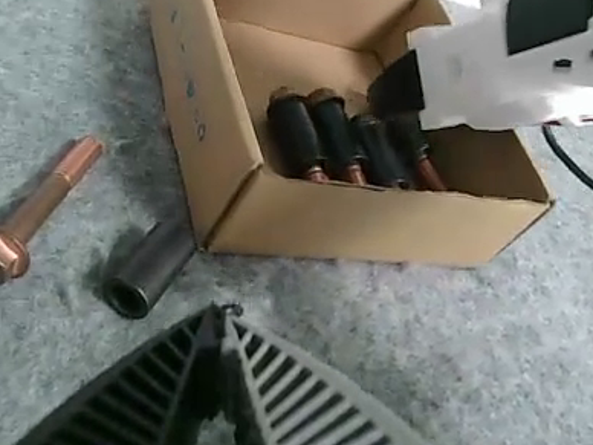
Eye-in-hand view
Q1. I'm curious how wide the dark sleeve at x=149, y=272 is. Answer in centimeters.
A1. 1.9

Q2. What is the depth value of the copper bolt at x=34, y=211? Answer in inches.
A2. 9.1

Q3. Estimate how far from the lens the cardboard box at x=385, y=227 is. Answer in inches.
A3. 10.9

